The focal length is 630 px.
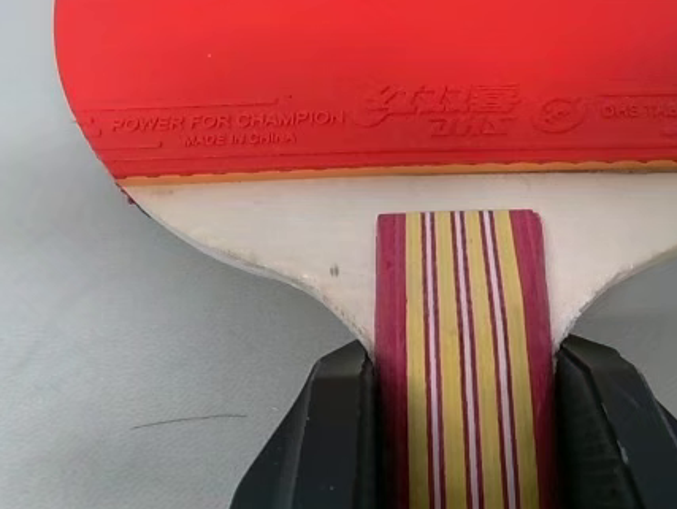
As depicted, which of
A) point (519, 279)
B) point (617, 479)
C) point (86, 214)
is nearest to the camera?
point (617, 479)

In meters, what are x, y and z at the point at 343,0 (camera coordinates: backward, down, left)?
(-0.107, -0.042, -0.001)

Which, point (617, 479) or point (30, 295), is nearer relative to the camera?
point (617, 479)

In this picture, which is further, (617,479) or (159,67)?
(159,67)

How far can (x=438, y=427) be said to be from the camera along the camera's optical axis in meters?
0.074

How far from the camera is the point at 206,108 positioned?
0.107 metres

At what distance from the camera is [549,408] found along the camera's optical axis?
76mm

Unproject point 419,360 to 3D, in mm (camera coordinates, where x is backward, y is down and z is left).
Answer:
(-78, 13, -10)

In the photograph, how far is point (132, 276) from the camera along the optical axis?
119 millimetres

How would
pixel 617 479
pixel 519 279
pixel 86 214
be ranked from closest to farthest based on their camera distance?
pixel 617 479 < pixel 519 279 < pixel 86 214

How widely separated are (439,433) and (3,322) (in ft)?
0.274

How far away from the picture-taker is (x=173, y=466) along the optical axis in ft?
0.334

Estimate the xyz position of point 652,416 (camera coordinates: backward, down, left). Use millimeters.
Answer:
(-63, 17, -33)

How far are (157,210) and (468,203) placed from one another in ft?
0.162

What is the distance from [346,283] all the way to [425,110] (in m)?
0.032

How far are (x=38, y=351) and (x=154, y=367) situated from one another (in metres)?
0.021

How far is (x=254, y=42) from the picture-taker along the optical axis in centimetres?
10.8

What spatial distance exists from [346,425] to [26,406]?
0.229 ft

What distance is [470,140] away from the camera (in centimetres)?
10.0

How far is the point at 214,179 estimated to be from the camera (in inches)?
4.10

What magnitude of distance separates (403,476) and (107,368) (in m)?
0.062

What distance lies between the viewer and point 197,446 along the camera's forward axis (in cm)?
10.3
